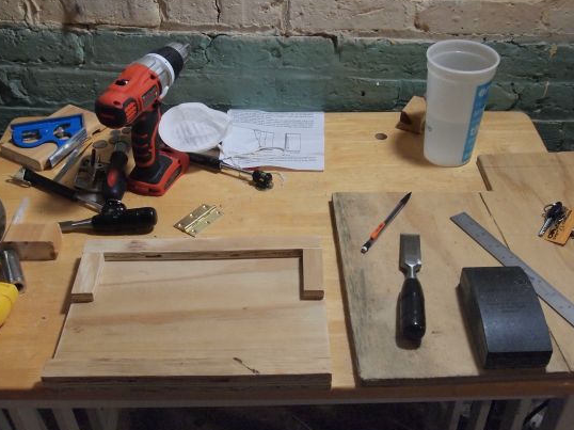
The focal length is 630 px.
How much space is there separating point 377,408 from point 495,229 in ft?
2.96

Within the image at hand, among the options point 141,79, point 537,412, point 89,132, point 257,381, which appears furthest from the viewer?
point 537,412

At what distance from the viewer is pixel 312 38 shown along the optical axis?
1306mm

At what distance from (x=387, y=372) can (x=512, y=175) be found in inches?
19.7

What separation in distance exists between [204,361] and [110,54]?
2.57ft

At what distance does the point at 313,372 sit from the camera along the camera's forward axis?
779 mm

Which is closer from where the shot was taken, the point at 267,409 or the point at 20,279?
the point at 20,279

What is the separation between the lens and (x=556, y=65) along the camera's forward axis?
4.40ft

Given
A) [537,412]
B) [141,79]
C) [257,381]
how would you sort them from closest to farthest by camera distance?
[257,381] → [141,79] → [537,412]

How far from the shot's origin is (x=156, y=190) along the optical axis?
110 cm

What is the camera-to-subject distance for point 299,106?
1392 mm

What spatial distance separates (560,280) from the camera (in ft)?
2.98

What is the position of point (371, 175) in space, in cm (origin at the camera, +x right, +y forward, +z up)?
(15, 116, 7)

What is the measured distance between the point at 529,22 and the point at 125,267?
930 millimetres

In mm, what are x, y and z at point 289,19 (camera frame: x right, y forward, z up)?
(6, 1285, 389)

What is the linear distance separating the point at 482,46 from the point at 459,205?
1.04 feet

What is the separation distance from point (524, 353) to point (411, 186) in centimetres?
43

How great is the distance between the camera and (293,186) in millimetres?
1134

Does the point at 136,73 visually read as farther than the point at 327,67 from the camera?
No

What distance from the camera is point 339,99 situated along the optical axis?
1385 mm

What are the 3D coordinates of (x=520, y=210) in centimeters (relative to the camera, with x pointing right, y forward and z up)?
(38, 103, 1)

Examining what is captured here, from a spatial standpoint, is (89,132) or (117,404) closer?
(117,404)

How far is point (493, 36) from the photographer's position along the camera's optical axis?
4.28 ft
